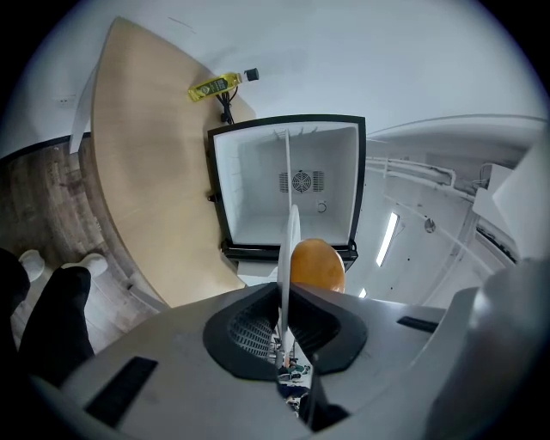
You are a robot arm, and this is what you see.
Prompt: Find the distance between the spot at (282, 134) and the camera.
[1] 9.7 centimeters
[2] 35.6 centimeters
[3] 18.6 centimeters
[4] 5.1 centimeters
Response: 2

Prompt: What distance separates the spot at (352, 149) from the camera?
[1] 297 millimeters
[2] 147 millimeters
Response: 1

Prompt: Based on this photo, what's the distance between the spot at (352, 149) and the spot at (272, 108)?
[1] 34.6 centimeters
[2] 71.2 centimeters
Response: 2

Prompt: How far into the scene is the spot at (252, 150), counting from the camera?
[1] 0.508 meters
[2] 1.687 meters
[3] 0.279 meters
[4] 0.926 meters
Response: 1

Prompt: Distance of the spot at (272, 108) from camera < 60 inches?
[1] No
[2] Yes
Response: 2

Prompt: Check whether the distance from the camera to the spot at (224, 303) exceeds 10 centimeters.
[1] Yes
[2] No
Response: 2

